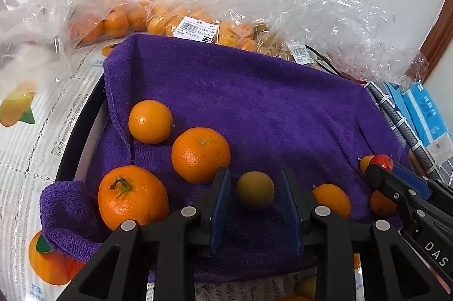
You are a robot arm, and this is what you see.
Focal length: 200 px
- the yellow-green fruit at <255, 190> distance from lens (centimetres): 12.4
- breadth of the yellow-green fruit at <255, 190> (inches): 1.0
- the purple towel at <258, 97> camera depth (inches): 8.8
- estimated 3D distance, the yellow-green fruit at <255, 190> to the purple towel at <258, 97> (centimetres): 12.2
